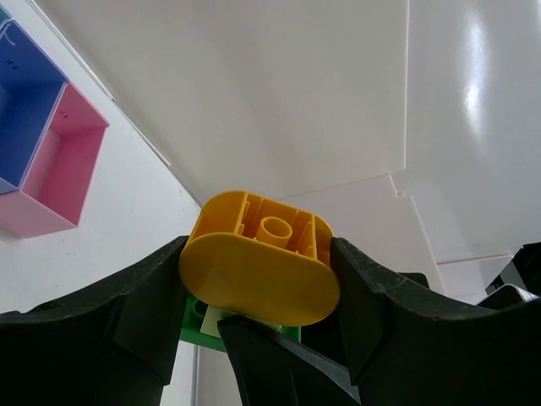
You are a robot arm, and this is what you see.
range to the spot at pixel (429, 126): 820 mm.
the spot at pixel (304, 201) observed depth: 923 mm.
further back: the spot at pixel (340, 252) or the spot at pixel (428, 358): The spot at pixel (340, 252).
camera range to the spot at pixel (228, 163): 820 mm.
the spot at pixel (96, 350)-the spot at pixel (363, 268) closer to camera: The spot at pixel (96, 350).
Euclidean the spot at pixel (363, 268)–the spot at pixel (340, 252): 21 mm.
distance the spot at pixel (428, 358) to the spot at pixel (228, 163): 788 mm.
